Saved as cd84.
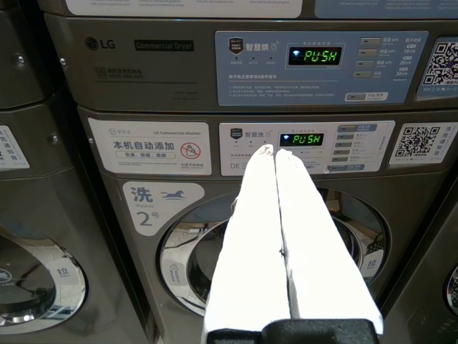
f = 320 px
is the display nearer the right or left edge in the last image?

right

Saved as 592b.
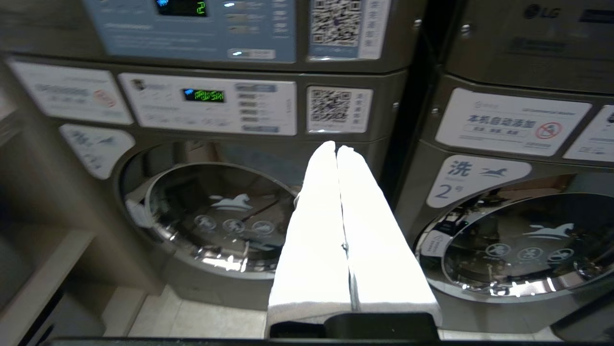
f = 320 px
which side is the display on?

left

